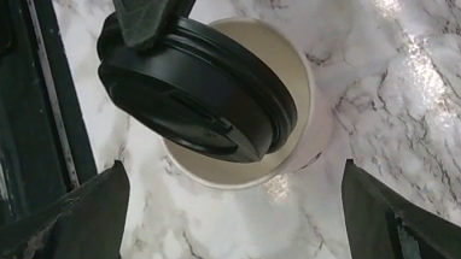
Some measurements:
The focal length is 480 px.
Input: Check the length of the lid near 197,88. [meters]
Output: 0.080 m
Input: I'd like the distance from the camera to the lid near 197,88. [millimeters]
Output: 160 mm
